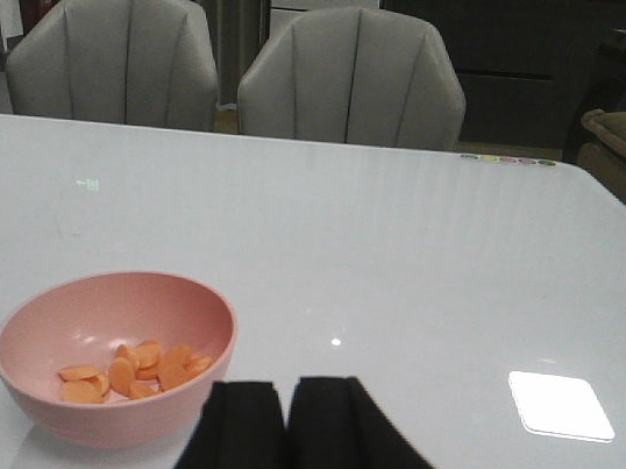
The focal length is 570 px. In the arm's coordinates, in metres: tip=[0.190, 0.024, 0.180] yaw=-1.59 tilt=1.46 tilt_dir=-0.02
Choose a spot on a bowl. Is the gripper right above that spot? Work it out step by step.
Bowl: pixel (78, 320)
Where the gripper would land: (287, 423)
Gap right in the image ≈ -0.132 m
Gap up in the image ≈ 0.229 m
Image right, in the arm's axes = (cos(yaw), sin(yaw)) = (cos(-1.59), sin(-1.59)) = (-0.019, -1.000)
Image up, in the arm's axes = (-sin(yaw), cos(yaw)) = (1.000, -0.019)
Move = gap right * image right + gap up * image up = -0.132 * (-0.019, -1.000) + 0.229 * (1.000, -0.019) = (0.232, 0.128) m
Goal = tip + move = (0.190, 0.024) + (0.232, 0.128) = (0.422, 0.152) m
Length of the move = sqrt(0.232^2 + 0.128^2) = 0.265 m
Lined up (within 0.02 m)? 0.265 >= 0.02, so no
